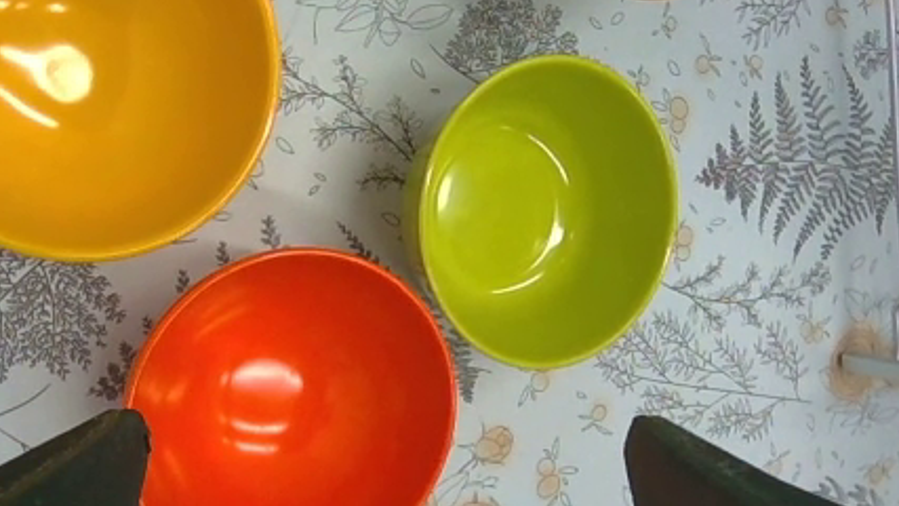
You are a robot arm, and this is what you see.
- left shift needed to align gripper with the glossy red-orange round bowl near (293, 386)? Reply YES or NO.
- YES
- What's the along-axis gap between the gripper tips and the glossy red-orange round bowl?
- About 95 mm
